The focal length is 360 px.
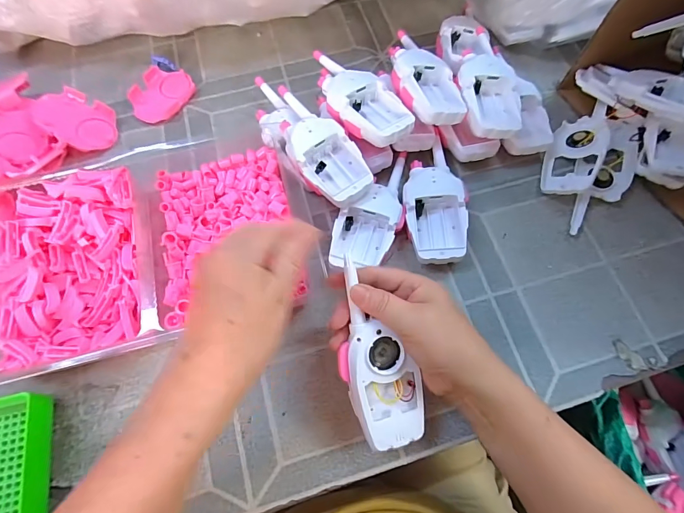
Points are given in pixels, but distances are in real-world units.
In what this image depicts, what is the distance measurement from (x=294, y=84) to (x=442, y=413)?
0.437 m

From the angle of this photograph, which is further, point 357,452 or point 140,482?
point 357,452

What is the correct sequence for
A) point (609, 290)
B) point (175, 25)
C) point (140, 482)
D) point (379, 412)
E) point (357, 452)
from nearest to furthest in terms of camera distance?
point (140, 482)
point (379, 412)
point (357, 452)
point (609, 290)
point (175, 25)

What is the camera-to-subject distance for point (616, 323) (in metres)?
0.371

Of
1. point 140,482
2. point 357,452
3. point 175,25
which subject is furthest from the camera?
point 175,25

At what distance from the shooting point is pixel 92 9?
419 mm

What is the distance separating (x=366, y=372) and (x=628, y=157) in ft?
1.332

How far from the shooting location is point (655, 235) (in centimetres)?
40.8

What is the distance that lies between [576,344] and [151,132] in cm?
54.2

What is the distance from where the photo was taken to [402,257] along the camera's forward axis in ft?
1.307

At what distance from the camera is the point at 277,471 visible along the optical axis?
1.061 feet

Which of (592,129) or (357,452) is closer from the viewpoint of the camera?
(357,452)

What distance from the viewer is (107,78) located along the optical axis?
502mm

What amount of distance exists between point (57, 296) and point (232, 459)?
0.228 m

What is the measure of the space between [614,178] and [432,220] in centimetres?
23.2

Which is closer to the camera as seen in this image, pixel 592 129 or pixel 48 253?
pixel 48 253

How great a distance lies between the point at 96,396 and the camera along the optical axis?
1.141 feet

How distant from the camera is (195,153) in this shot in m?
0.445

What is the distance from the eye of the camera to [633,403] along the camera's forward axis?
54.9 centimetres

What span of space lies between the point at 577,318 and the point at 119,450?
40.9 cm

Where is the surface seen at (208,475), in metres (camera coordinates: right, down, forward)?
(-0.118, 0.194, 0.323)

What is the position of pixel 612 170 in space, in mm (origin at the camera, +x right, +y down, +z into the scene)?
(324, -103, 436)

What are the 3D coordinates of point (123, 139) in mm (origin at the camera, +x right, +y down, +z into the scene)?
(-273, -146, 454)
